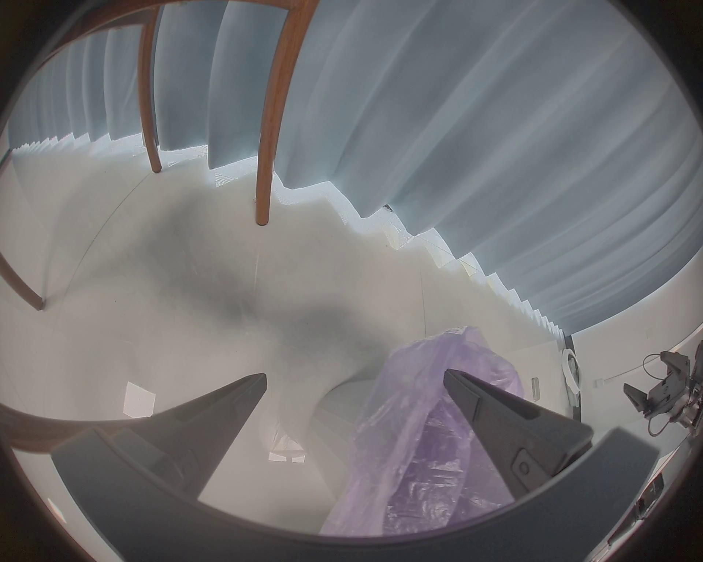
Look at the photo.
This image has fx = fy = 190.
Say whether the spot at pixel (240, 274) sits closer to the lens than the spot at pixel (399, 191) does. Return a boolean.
true
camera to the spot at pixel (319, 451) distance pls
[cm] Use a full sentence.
The spot at pixel (319, 451) lies at roughly 24.5 centimeters from the camera.
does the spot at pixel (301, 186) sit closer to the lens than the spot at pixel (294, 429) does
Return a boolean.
false
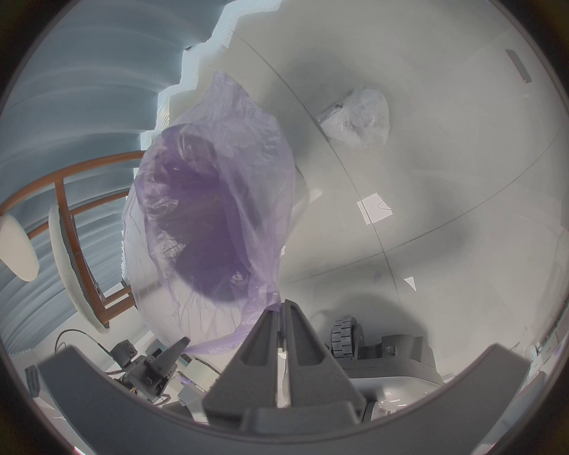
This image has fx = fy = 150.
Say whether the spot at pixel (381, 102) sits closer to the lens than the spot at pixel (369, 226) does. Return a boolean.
true
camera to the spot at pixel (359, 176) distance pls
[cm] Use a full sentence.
The spot at pixel (359, 176) lies at roughly 28.4 centimeters from the camera.
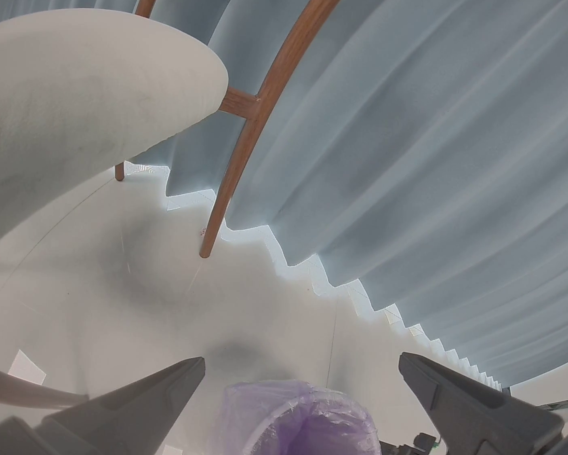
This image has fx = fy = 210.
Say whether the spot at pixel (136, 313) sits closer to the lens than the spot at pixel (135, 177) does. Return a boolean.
true
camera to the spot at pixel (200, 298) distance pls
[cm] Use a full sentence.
The spot at pixel (200, 298) lies at roughly 45.6 centimeters from the camera.
